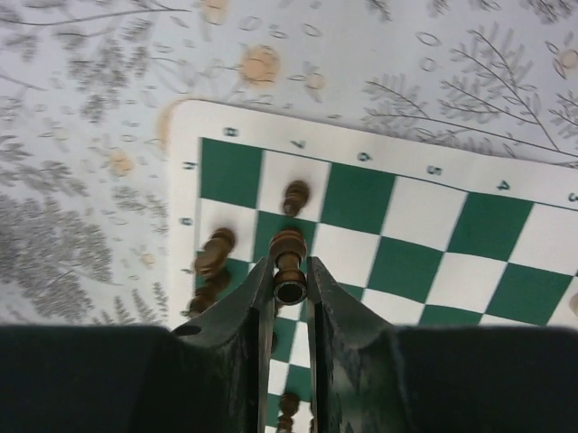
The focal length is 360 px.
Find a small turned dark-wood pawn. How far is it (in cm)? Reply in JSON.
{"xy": [209, 262], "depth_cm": 19.2}
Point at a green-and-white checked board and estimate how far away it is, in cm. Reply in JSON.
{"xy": [438, 234], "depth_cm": 20.0}
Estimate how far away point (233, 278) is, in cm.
23.4
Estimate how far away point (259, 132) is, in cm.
19.4
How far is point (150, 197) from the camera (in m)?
0.222
